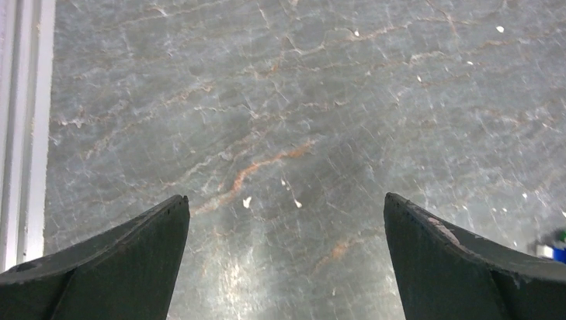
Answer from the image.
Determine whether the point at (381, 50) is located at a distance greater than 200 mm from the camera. Yes
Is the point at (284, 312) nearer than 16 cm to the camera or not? No
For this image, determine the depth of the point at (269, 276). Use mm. Around 303 mm
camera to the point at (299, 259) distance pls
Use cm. Around 30.6 cm
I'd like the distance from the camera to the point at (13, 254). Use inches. Around 11.7 in
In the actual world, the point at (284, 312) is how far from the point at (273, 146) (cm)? Around 15.2 cm
